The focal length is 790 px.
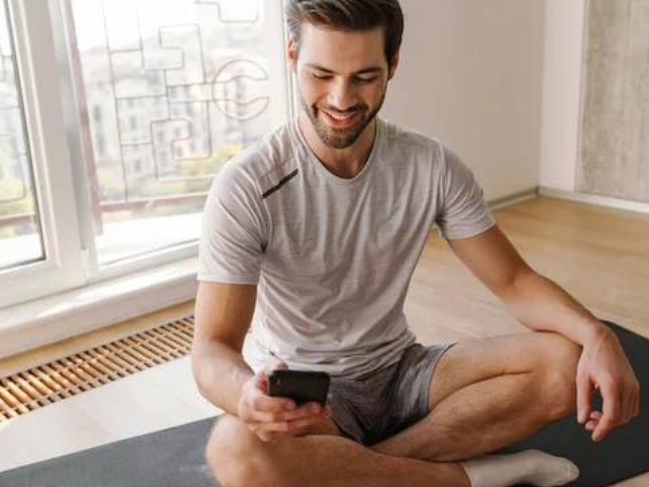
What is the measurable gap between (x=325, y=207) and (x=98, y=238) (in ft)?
4.96

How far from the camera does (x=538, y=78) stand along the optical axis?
12.8 feet

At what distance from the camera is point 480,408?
1511mm

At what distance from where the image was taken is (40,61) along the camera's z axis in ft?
7.91

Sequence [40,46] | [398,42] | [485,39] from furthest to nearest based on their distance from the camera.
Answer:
[485,39] > [40,46] > [398,42]

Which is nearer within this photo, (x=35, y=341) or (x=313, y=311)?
(x=313, y=311)

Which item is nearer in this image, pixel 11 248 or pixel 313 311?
pixel 313 311

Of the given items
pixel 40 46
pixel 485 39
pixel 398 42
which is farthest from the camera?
pixel 485 39

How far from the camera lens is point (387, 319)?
1.61 metres

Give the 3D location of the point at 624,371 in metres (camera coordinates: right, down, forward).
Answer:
(0.52, 0.22, 1.37)

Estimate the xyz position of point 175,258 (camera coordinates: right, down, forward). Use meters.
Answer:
(-0.54, 0.06, 2.92)

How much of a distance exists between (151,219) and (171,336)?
0.57 m

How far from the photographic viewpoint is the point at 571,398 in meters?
1.47

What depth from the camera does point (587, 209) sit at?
3738 millimetres

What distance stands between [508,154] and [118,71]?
1978 millimetres

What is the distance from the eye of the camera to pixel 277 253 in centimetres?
151

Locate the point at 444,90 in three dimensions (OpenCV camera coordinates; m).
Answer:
(0.53, -0.68, 3.53)

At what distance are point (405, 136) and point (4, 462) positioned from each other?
3.88 feet

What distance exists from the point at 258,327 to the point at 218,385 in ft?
1.14

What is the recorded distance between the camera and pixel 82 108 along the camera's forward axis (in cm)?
263

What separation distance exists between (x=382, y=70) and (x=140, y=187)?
1615mm

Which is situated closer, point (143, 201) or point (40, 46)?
point (40, 46)

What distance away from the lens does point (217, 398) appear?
1332mm
